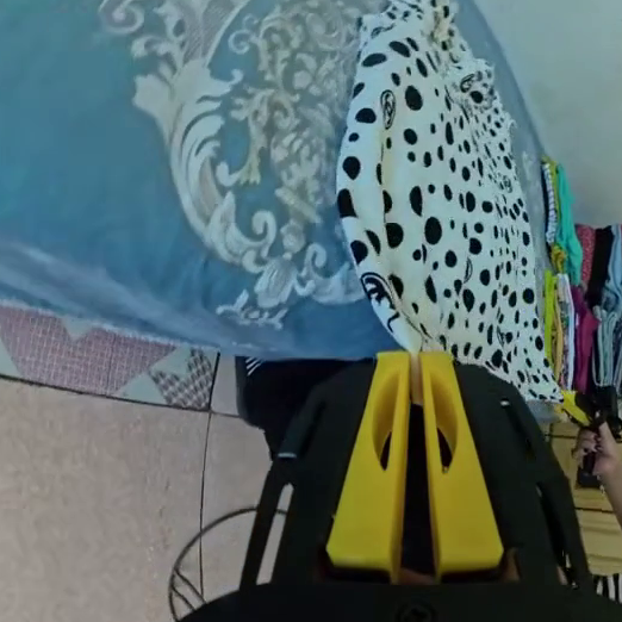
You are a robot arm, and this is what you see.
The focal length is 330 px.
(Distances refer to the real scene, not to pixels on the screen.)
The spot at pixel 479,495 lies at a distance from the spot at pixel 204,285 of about 0.172 m.
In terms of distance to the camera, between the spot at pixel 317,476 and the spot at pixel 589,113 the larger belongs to the spot at pixel 589,113.
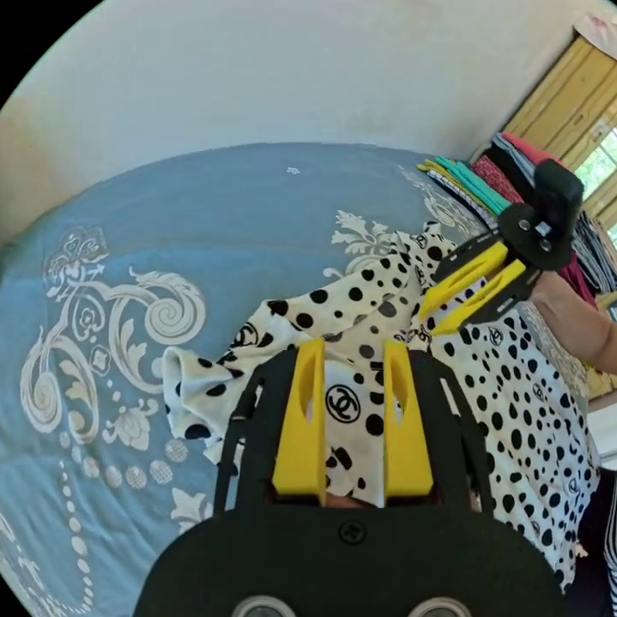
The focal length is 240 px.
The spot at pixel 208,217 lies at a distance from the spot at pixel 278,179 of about 0.128 m.
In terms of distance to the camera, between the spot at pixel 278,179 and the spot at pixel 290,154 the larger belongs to the spot at pixel 290,154.
